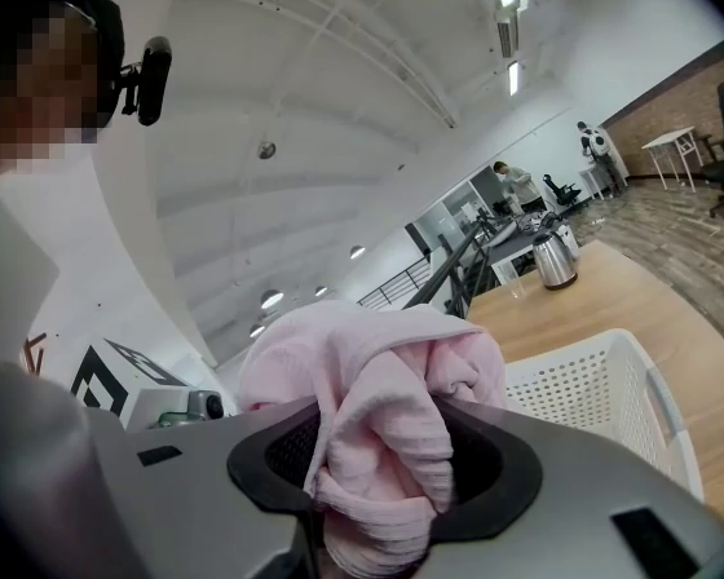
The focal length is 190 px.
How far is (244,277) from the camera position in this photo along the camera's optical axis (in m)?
3.985

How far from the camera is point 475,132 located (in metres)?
3.195

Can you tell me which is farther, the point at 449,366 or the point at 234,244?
the point at 234,244

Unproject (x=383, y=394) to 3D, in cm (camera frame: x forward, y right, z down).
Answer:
(7.3, 0.8, 4.3)

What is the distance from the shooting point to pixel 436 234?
491.6 centimetres

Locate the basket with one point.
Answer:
(587, 387)

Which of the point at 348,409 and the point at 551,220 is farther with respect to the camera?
the point at 551,220

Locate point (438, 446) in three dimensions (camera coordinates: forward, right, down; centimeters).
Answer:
(6.5, 3.2, 6.8)

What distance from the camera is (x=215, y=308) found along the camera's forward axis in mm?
3984

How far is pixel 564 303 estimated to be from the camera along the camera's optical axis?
45.4cm

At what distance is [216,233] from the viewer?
263.9 cm

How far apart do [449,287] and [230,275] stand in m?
4.433

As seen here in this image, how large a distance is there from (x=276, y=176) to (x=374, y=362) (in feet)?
10.849

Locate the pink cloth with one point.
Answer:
(382,472)

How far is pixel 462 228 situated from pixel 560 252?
4.981m

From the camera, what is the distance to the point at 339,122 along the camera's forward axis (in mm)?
2356

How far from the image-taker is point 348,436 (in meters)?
0.078

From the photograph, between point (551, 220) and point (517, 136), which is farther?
point (517, 136)

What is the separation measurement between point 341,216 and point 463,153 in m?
3.251
